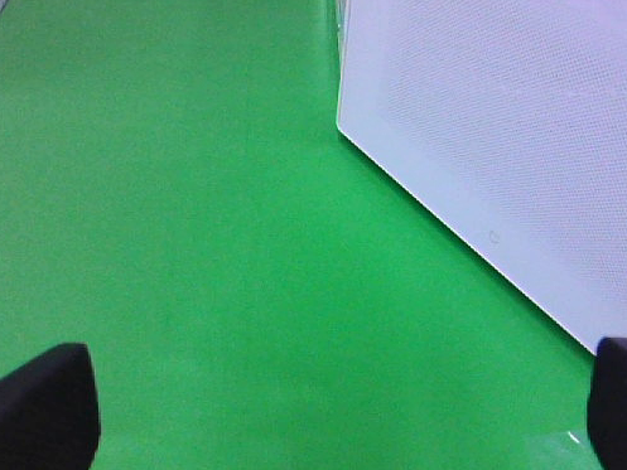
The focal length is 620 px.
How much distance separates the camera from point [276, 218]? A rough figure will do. 0.47m.
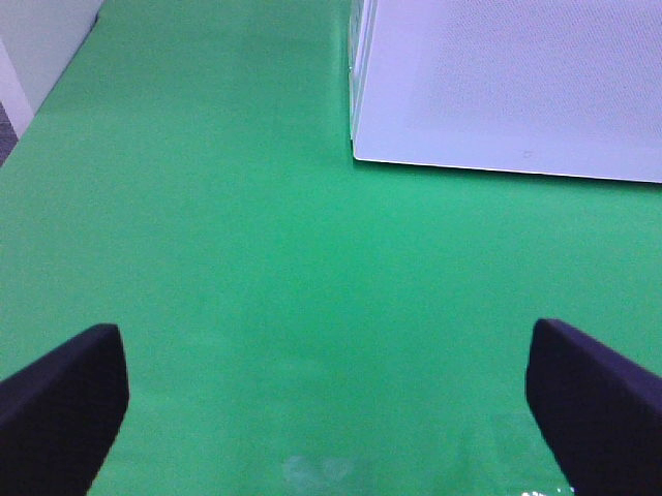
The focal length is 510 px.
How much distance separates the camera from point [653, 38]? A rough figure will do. 0.41m.
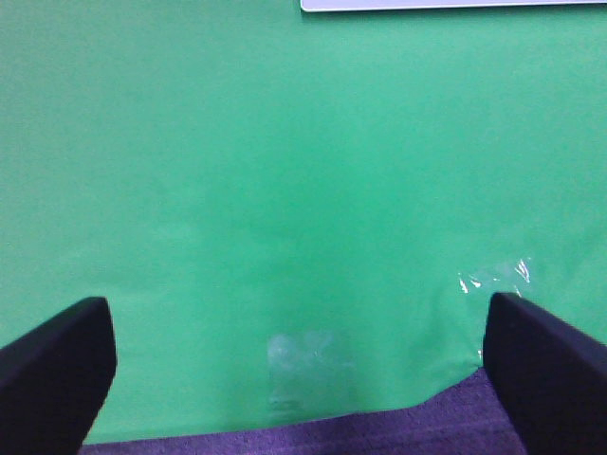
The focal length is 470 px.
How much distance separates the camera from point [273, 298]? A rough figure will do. 0.33m.
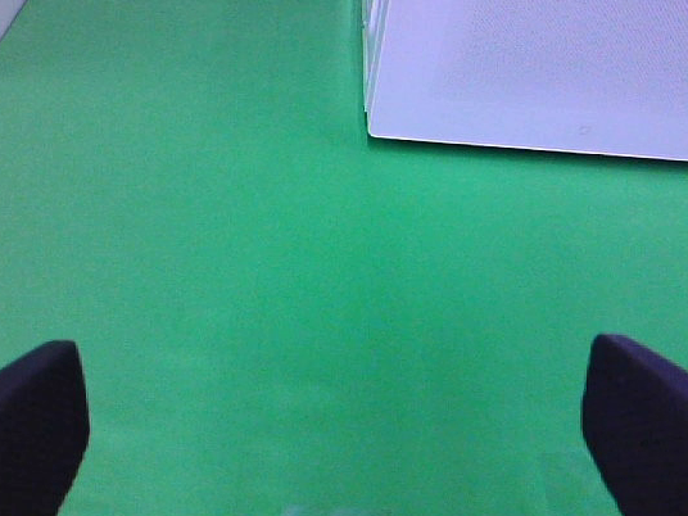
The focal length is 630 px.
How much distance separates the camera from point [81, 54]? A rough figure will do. 0.58m.
